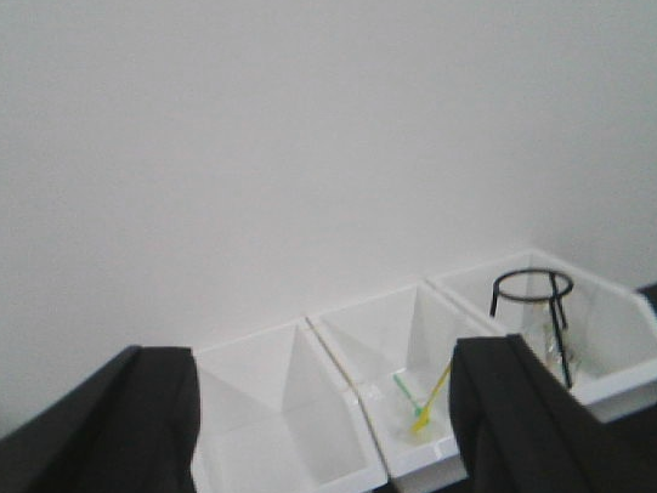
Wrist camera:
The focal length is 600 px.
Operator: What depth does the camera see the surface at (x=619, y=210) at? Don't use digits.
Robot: Thirty-two inches.
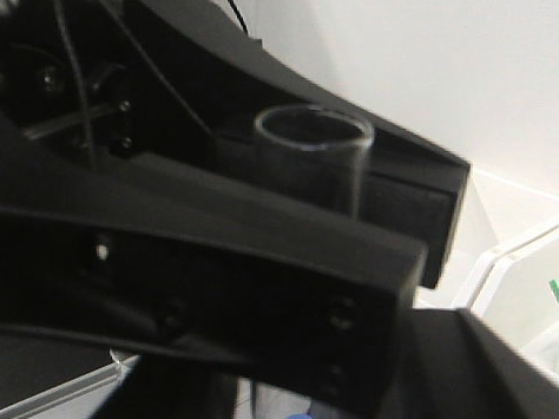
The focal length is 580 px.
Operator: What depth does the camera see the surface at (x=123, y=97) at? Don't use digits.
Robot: Six inches.
